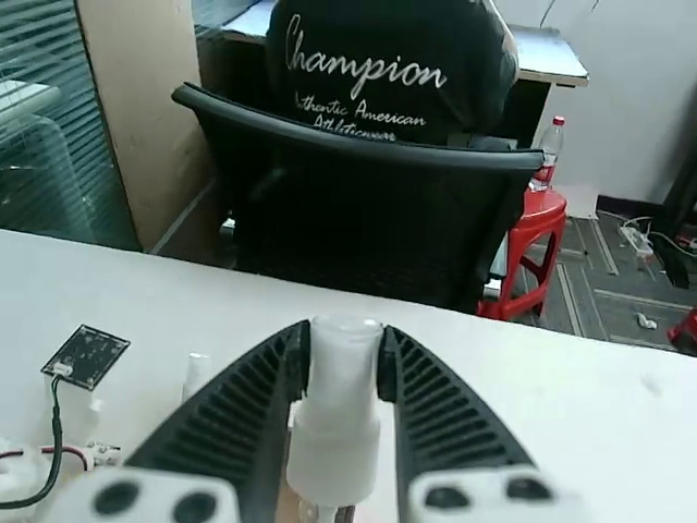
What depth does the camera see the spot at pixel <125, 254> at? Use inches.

About 25.8 in.

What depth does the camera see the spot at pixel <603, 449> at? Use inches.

About 18.2 in.

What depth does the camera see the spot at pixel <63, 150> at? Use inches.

About 42.7 in.

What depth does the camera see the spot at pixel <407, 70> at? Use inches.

About 32.2 in.

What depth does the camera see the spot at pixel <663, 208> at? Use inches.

About 81.9 in.

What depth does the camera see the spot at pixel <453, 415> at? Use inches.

About 3.8 in.

